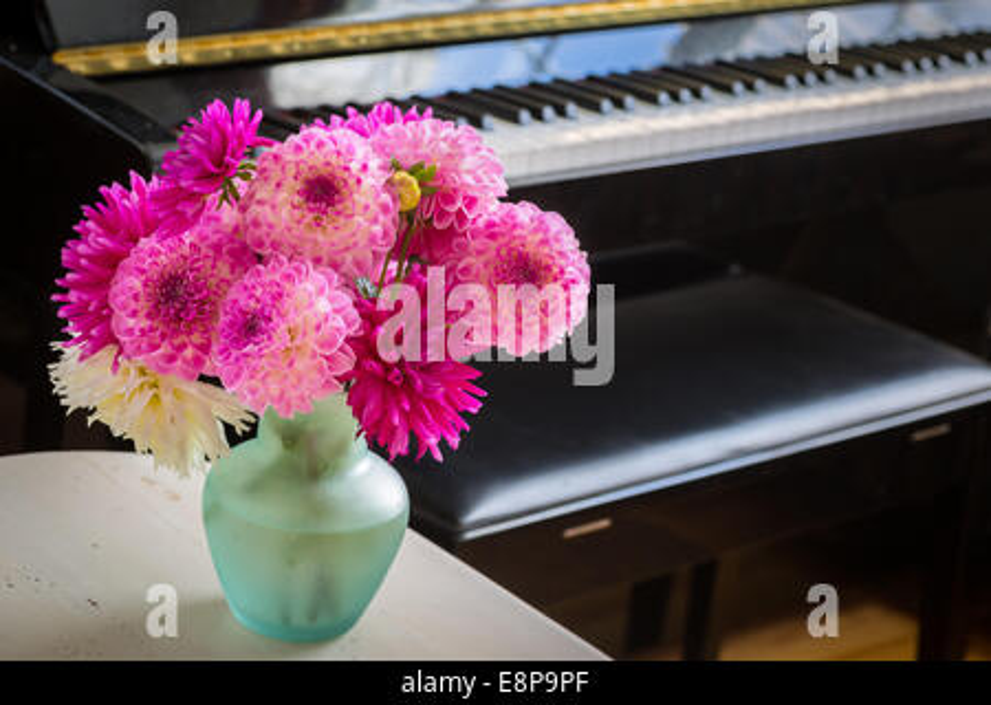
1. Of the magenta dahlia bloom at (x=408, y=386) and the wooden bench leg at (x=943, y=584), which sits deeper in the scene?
wooden bench leg
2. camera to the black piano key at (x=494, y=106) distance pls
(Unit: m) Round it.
2.3
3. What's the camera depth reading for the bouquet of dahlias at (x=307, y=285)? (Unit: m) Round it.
1.4
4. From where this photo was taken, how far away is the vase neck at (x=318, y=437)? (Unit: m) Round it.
1.5
